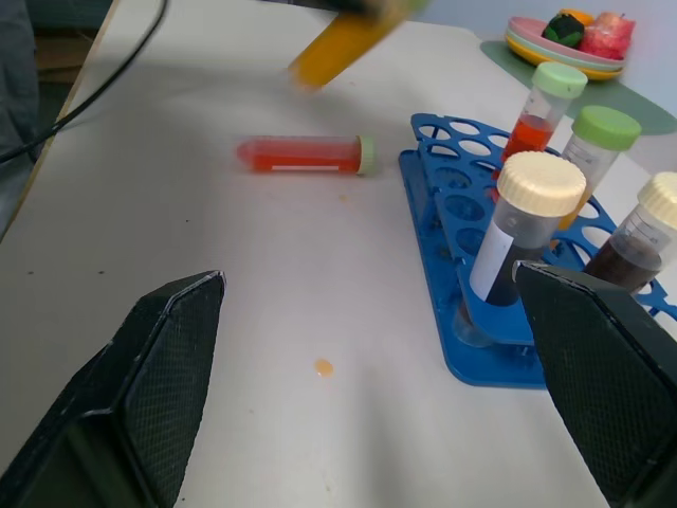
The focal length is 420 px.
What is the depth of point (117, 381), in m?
0.058
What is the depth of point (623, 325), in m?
0.067
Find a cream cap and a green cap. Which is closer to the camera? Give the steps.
Cream cap: pixel (542, 184), depth ≈ 17.0 cm
Green cap: pixel (600, 126), depth ≈ 23.2 cm
Compare the depths: 17.0 < 23.2
Closer to the camera: cream cap
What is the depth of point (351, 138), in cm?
35.7
